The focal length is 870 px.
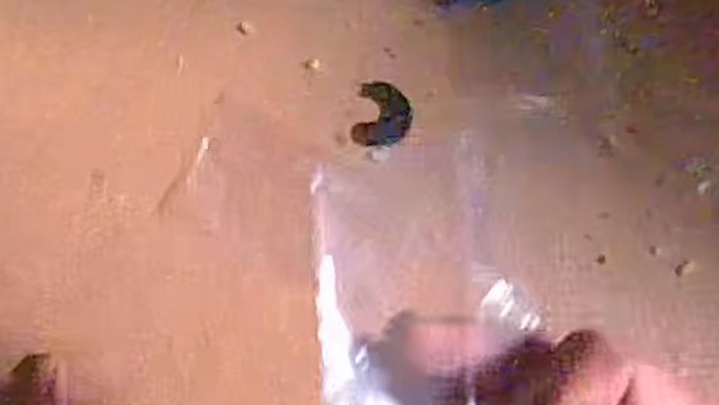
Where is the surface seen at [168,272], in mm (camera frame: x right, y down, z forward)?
(-91, 34, 407)

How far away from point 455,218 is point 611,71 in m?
0.104

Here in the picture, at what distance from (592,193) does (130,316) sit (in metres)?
0.230

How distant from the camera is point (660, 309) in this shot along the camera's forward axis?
43.7 centimetres

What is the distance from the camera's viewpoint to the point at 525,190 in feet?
1.452

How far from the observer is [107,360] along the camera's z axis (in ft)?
1.292

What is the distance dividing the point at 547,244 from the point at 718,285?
0.256 feet

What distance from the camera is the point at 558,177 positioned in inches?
17.49

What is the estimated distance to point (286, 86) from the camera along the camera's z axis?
0.426m

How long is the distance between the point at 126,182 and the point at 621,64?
24.7cm

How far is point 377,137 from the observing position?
429mm

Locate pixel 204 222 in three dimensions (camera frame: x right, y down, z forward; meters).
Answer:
(-0.075, 0.010, 0.413)

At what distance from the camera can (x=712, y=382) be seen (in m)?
0.437

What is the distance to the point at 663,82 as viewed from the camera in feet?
1.468

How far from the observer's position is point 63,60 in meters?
0.400

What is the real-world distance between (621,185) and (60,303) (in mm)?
274

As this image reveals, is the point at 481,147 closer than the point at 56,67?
No

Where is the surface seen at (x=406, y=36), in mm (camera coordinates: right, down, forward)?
(22, -82, 437)

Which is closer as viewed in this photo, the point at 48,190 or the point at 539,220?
the point at 48,190

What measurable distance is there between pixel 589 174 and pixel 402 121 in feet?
0.308

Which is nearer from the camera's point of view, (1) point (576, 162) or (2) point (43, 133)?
(2) point (43, 133)
